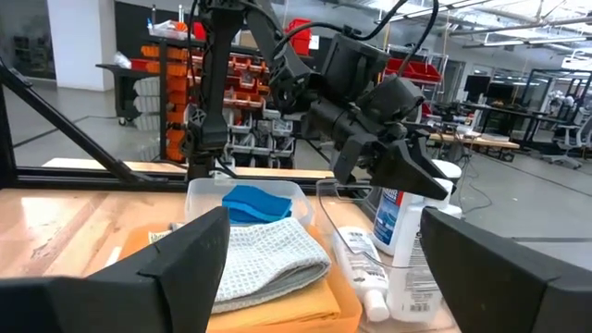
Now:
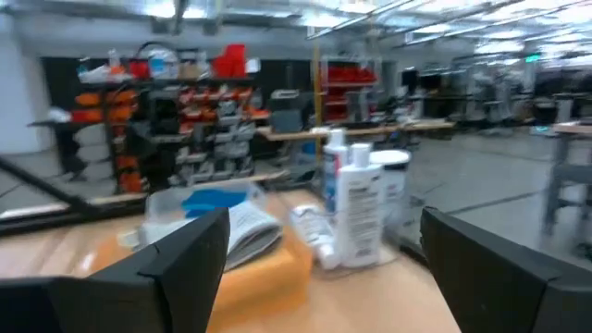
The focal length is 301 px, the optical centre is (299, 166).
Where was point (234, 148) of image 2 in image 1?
[280, 126]
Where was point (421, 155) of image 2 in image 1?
[471, 171]
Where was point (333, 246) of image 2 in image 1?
[383, 294]
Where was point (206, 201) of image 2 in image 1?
[247, 200]
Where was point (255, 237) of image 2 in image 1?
[298, 270]
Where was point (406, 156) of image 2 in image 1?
[460, 172]
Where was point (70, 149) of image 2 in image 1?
[128, 95]
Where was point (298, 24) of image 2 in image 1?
[370, 6]
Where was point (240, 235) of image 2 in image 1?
[282, 265]
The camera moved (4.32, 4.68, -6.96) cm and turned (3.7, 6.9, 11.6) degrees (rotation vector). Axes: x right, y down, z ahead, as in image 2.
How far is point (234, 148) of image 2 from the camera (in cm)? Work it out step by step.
Match in image 1: (280, 126)
Lens distortion: small
Corrected for the turn = (280, 126) rotated by (-3.7, -6.9, -11.6) degrees = (238, 153)
Parallax in y = 153 - 148 = 5 px, too small to triangulate
Estimated depth: about 275.4 cm
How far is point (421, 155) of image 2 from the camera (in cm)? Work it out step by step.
Match in image 1: (471, 171)
Lens distortion: small
Corrected for the turn = (471, 171) rotated by (-3.7, -6.9, -11.6) degrees = (426, 160)
Parallax in x = 426 - 421 = 5 px, too small to triangulate
Estimated depth: about 487.8 cm
